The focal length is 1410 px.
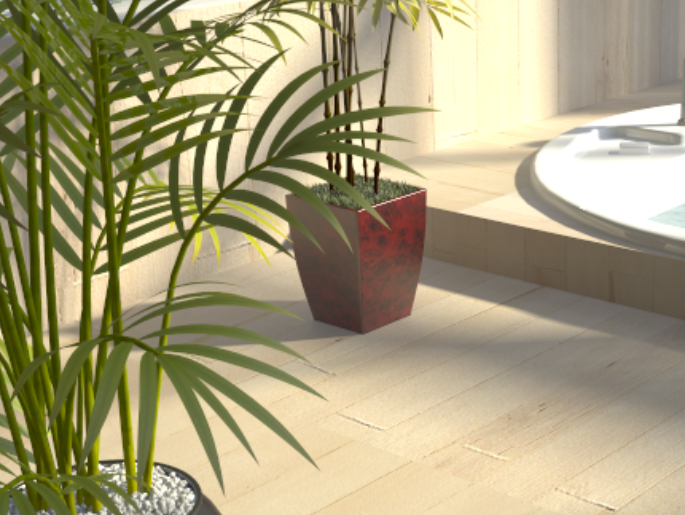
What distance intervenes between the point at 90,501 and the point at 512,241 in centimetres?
157

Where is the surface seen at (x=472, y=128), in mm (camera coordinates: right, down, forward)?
(353, -350, 3814)

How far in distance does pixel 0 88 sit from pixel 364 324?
1283 millimetres

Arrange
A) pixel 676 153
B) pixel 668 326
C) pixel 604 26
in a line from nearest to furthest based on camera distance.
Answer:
pixel 668 326 < pixel 676 153 < pixel 604 26

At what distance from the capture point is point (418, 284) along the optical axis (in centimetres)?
308

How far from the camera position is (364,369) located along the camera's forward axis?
8.65ft

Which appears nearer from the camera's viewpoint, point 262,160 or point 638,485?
point 638,485

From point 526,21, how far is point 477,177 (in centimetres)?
68

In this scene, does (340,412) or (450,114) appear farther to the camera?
(450,114)

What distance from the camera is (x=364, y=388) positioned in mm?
2551

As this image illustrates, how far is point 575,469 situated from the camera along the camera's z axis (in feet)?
7.19

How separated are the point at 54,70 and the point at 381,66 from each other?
7.19 feet

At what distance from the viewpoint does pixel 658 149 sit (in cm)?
363

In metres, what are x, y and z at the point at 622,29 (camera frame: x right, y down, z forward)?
(0.85, -0.69, 4.24)

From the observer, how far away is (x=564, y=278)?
2.98m

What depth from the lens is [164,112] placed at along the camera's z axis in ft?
4.58

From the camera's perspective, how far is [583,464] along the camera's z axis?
221cm

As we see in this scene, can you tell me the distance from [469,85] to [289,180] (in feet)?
7.60

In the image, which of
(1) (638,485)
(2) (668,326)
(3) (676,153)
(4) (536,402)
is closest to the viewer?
(1) (638,485)

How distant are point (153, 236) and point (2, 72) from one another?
511 mm

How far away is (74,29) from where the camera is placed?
1.25 meters

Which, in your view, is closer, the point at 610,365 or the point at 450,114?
the point at 610,365

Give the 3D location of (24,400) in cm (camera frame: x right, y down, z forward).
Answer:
(-34, 15, 156)
